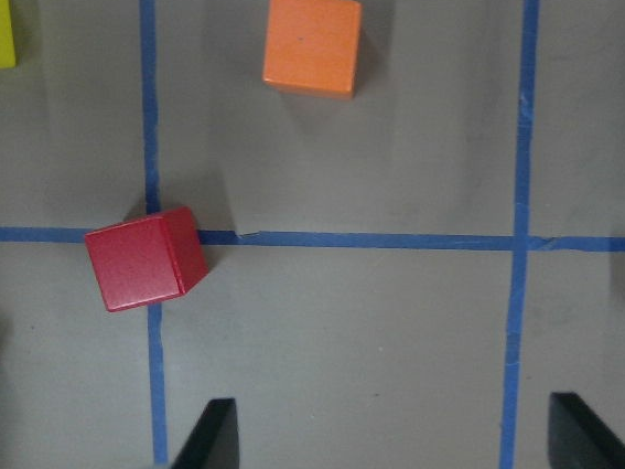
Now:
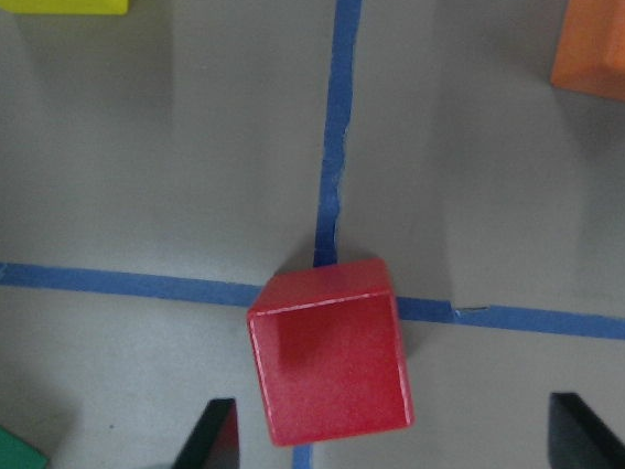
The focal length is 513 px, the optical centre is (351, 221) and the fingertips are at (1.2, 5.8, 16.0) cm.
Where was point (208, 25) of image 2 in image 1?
[66, 69]
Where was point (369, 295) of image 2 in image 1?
[149, 218]
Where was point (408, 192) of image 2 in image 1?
[200, 163]
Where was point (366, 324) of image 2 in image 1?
[152, 236]
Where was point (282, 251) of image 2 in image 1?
[125, 205]
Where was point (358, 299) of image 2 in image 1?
[144, 221]
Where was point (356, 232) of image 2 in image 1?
[170, 191]
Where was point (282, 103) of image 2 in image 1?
[115, 114]
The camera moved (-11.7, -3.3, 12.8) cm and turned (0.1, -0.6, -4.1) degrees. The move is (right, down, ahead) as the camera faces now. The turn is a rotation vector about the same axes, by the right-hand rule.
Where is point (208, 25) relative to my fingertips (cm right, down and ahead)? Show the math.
Same point in image 1: (66, 69)
Lens distortion: small
With the camera's turn undone = (66, 69) rotated by (-0.1, 0.6, 4.1) degrees = (85, 51)
Disparity in x = 85 - 208 = -123 px
Pixels from centre = 85 - 351 = -266 px
Depth = (focal length * move right - pixels from centre * move ahead) / disparity = (513 * (-11.7) - (-266) * 12.8) / (-123) = (-6002.1 - (-3404.8)) / (-123) = -2597.3 / (-123) = 21.1 cm
Right of the camera = (x - centre x) * depth / focal length = (208 - 351) * 21.1 / 513 = -5.9 cm
Down from the camera = (y - centre y) * depth / focal length = (25 - 221) * 21.1 / 513 = -8.1 cm
From the fingertips = (right, down, depth) - fingertips = (-5.9, -8.1, 21.1) - (1.2, 5.8, 16.0) = (-7.1, -13.9, 5.1) cm
Is that point where the fingertips would close? no
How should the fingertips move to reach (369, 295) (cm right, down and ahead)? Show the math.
Same point in image 1: (149, 218)
Lens distortion: small
With the camera's turn undone = (149, 218) rotated by (-0.1, 0.6, 4.1) degrees = (156, 205)
Disparity in x = 156 - 369 = -213 px
Pixels from centre = 156 - 351 = -195 px
Depth = (focal length * move right - pixels from centre * move ahead) / disparity = (513 * (-11.7) - (-195) * 12.8) / (-213) = (-6002.1 - (-2496)) / (-213) = -3506.1 / (-213) = 16.5 cm
Right of the camera = (x - centre x) * depth / focal length = (369 - 351) * 16.5 / 513 = 0.6 cm
Down from the camera = (y - centre y) * depth / focal length = (295 - 221) * 16.5 / 513 = 2.4 cm
From the fingertips = (right, down, depth) - fingertips = (0.6, 2.4, 16.5) - (1.2, 5.8, 16.0) = (-0.6, -3.4, 0.5) cm
Is that point where the fingertips would close? no
